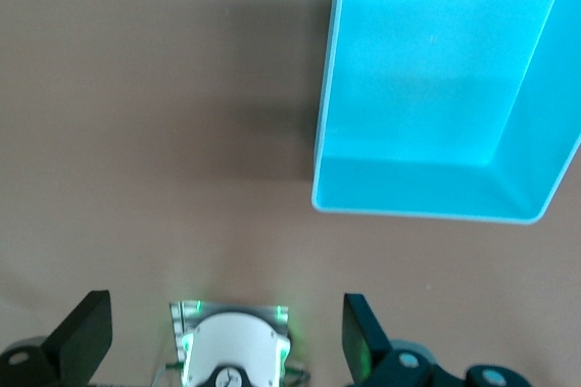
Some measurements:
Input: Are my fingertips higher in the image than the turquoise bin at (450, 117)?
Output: no
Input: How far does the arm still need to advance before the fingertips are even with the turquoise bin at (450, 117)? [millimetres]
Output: 303 millimetres
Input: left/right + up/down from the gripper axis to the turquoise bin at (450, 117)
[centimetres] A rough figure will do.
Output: right 24 centimetres, up 7 centimetres
